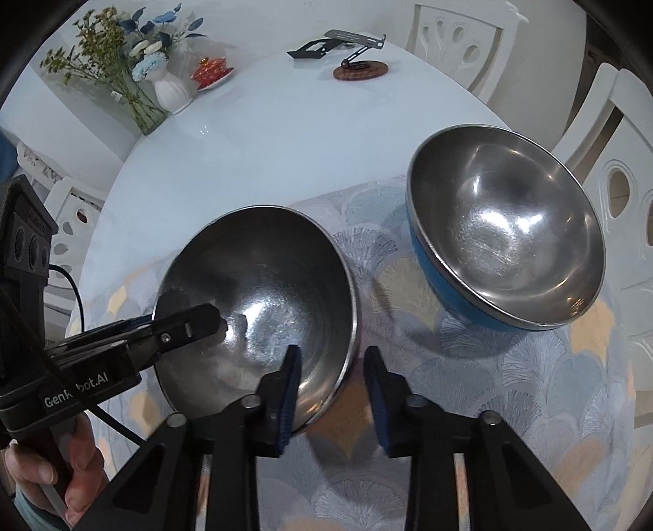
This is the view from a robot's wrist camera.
- How far is point <200, 213> from where the picture was taken (millimeters)?
- Around 255 mm.
- How far is point <311, 387> from where the picture was taken (millimeters)?
- Around 127 mm.
- How far is point <234, 310> from where the picture was taken (millimeters)?
- Around 157 mm.
- How far is point <434, 342> from where the picture was taken (millimeters)?
- Around 143 mm.
